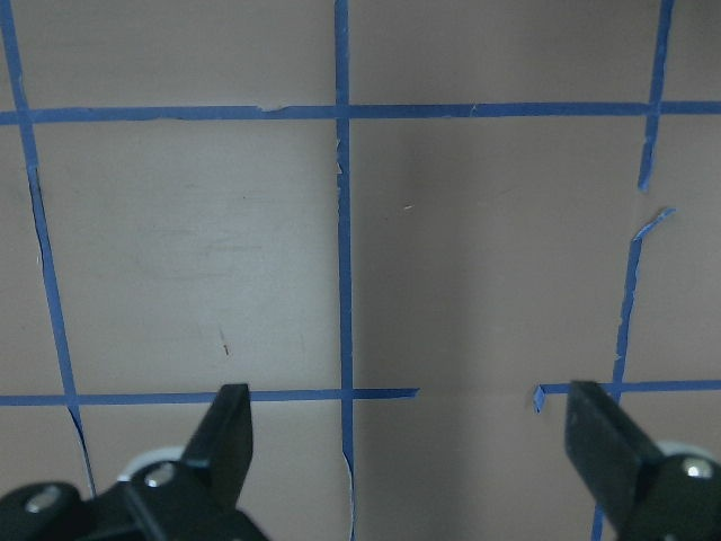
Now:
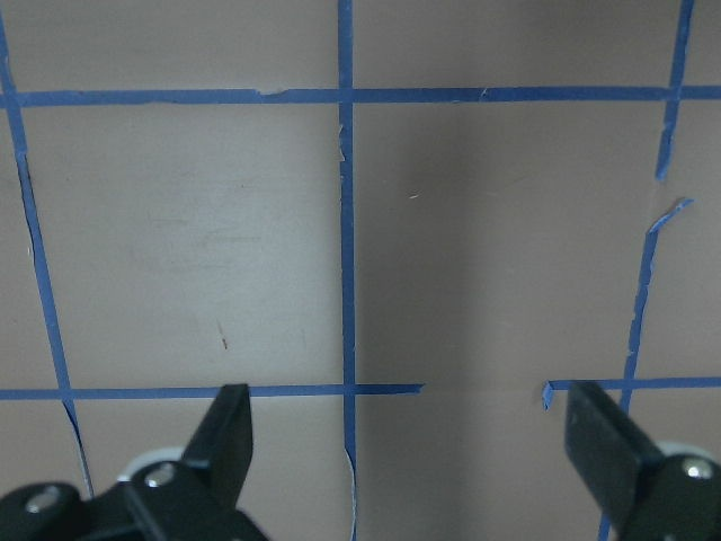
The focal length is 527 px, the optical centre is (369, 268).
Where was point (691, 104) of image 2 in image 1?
[670, 118]
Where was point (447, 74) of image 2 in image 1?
[439, 91]
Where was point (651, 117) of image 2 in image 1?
[633, 131]
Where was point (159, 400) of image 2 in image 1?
[162, 405]
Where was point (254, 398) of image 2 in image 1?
[254, 402]
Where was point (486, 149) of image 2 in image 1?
[476, 162]
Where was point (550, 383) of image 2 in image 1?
[541, 387]
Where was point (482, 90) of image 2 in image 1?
[472, 106]
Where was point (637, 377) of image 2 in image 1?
[625, 380]
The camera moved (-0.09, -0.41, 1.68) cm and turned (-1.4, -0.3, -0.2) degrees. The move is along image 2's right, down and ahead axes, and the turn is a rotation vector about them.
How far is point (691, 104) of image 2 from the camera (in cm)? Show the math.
In image 1: (670, 118)
Lens distortion: small
With the camera's turn undone = (670, 118) rotated by (1.4, 0.3, 0.2) degrees = (676, 105)
Shift in x = 676 − 691 = -15 px
Pixels from centre = 676 − 369 = 307 px
Depth = (focal length × move right − pixels from centre × move ahead) / shift = (527 × (-0.09) − 307 × 1.68) / (-15) = (-47.43 − 515.76) / (-15) = -563.19 / (-15) = 37.5 cm
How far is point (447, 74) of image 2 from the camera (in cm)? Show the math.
In image 1: (439, 91)
Lens distortion: small
With the camera's turn undone = (439, 91) rotated by (1.4, 0.3, 0.2) degrees = (443, 77)
Shift in x = 443 − 447 = -4 px, too small to triangulate
Depth by eye ≈ 37.4 cm
